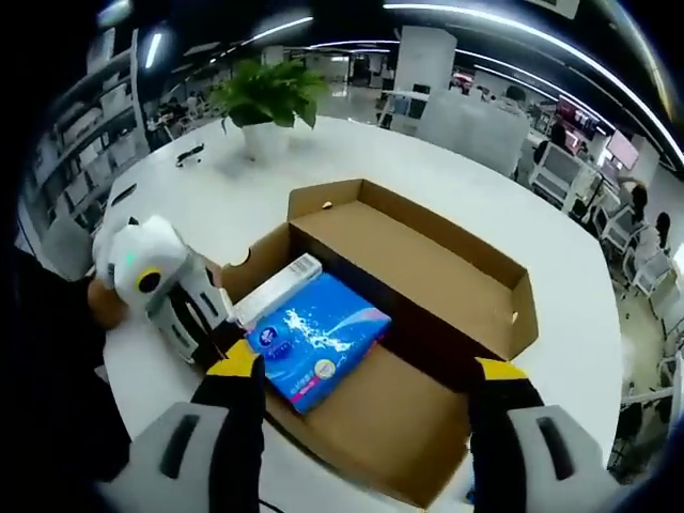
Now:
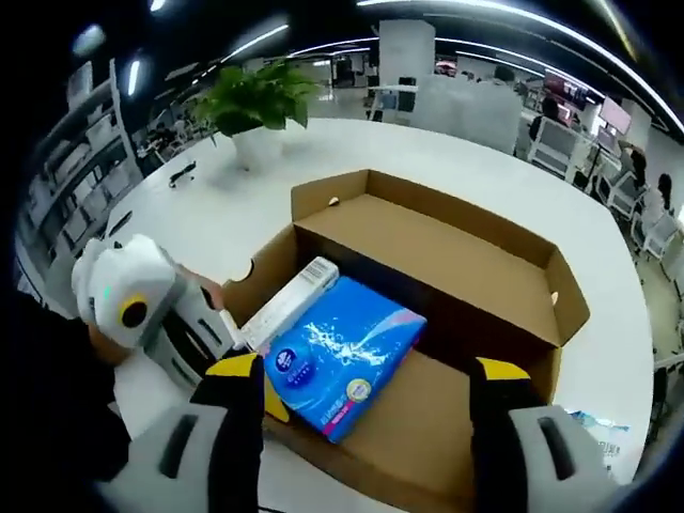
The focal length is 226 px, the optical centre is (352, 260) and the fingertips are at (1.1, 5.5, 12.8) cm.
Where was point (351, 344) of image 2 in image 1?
[323, 330]
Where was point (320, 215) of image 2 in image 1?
[313, 216]
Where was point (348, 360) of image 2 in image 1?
[320, 343]
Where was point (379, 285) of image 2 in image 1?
[355, 285]
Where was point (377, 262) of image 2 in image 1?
[355, 265]
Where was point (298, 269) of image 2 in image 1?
[288, 262]
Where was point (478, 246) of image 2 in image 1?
[451, 261]
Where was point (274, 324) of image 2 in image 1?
[261, 306]
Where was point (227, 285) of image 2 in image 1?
[226, 268]
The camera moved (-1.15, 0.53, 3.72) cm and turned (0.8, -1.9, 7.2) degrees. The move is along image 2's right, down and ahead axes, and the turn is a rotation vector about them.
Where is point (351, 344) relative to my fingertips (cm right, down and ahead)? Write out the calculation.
Match in image 1: (323, 330)
Lens distortion: too large to triangulate
Depth by eye ≈ 18.2 cm
Right of the camera ≈ -0.1 cm
Down from the camera ≈ 7.0 cm
From the fingertips = (right, down, depth) - fingertips = (-0.1, 7.0, 18.2) - (1.1, 5.5, 12.8) = (-1.2, 1.5, 5.4) cm
If I closed now, would that point be between the fingertips? no
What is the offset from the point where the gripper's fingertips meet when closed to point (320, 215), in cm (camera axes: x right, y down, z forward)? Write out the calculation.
Match in image 1: (313, 216)
Lens distortion: small
Without the rotation = (313, 216) rotated by (-0.8, 1.9, -7.2) degrees = (316, 224)
Parallax in y = 224 - 215 = 9 px, too small to triangulate
Depth by eye ≈ 26.2 cm
Right of the camera ≈ -3.8 cm
Down from the camera ≈ -5.4 cm
From the fingertips = (right, down, depth) - fingertips = (-3.8, -5.4, 26.2) - (1.1, 5.5, 12.8) = (-4.9, -10.9, 13.4) cm
If I closed now, would that point be between the fingertips? no
